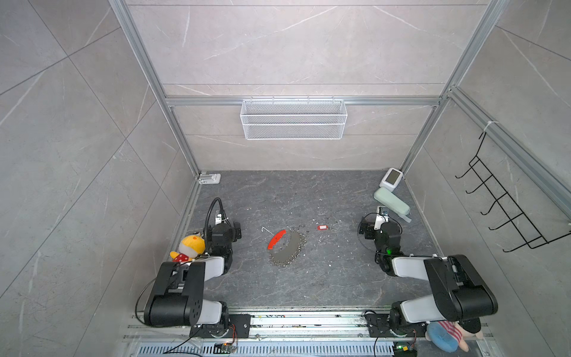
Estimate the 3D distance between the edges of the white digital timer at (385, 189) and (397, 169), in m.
0.149
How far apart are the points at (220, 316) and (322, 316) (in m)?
0.360
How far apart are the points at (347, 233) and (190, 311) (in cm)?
72.4
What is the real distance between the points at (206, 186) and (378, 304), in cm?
96.9
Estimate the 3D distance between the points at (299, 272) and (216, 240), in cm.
36.6
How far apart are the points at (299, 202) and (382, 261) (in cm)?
49.5
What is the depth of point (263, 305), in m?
0.795
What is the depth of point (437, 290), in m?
0.474
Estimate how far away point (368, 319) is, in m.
0.759
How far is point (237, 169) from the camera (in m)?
1.269
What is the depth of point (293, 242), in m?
0.954
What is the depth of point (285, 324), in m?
0.765
